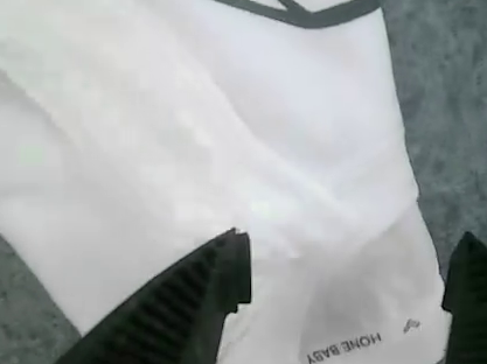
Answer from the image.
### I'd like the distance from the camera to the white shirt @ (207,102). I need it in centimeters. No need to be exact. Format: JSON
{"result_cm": 16}

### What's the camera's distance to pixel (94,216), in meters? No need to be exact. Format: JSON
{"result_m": 0.17}

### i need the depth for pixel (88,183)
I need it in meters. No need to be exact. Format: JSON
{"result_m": 0.17}

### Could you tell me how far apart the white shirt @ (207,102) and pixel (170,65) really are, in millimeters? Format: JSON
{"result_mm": 14}

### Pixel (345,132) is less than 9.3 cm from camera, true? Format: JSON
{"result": false}

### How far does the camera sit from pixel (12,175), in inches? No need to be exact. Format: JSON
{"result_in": 7}

